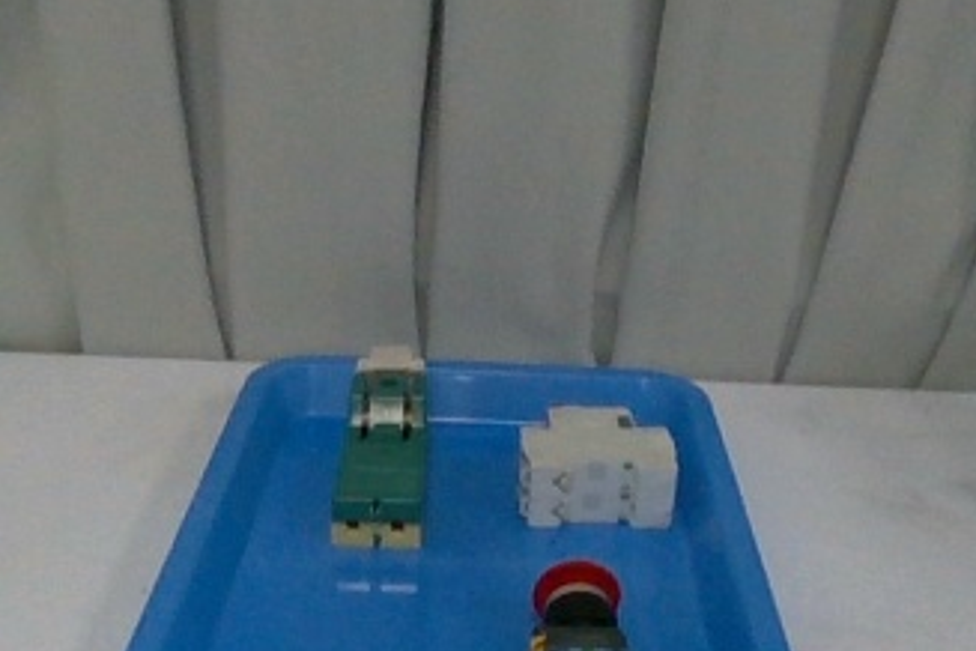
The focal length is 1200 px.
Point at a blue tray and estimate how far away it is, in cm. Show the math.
Location: (282, 649)
Opposite edges: (175, 548), (770, 589)
Size in the image = sqrt((770 - 175)^2 + (589 - 548)^2) = 596 px
Physical size ≈ 26.1 cm
Depth = focal length * physical size / size in the image = 1200 * 26.1 / 596 = 52.6 cm
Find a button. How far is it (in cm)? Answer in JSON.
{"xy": [583, 649], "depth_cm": 46.8}
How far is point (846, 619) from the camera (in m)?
0.549
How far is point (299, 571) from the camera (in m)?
0.567
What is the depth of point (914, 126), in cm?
64.4
